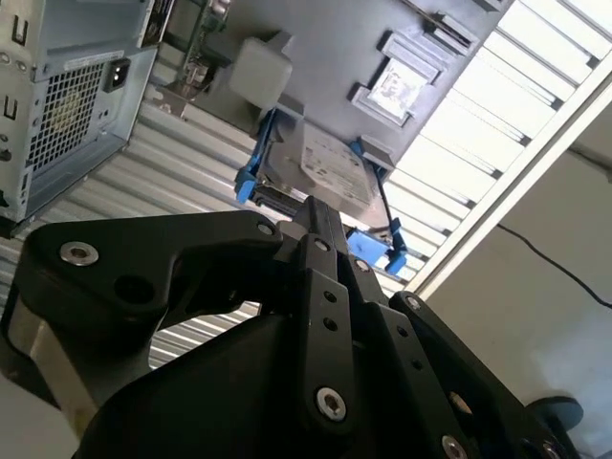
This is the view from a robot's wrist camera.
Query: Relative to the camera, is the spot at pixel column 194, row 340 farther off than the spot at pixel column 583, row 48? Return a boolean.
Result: true
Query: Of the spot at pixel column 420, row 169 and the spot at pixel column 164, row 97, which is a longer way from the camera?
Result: the spot at pixel column 420, row 169
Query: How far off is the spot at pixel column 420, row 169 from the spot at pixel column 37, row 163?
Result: about 12.6 inches
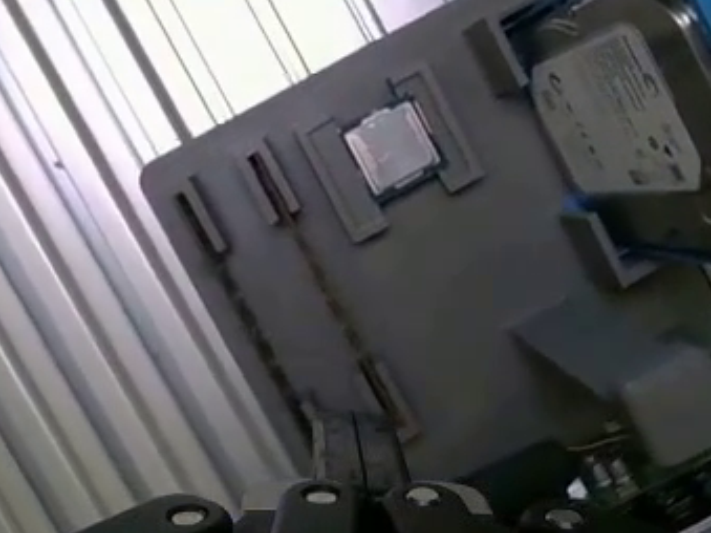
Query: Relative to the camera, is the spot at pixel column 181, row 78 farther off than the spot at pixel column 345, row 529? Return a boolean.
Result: true
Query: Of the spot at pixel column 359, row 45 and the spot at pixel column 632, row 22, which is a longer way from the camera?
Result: the spot at pixel column 359, row 45
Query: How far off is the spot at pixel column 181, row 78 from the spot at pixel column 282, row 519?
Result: about 11.5 inches
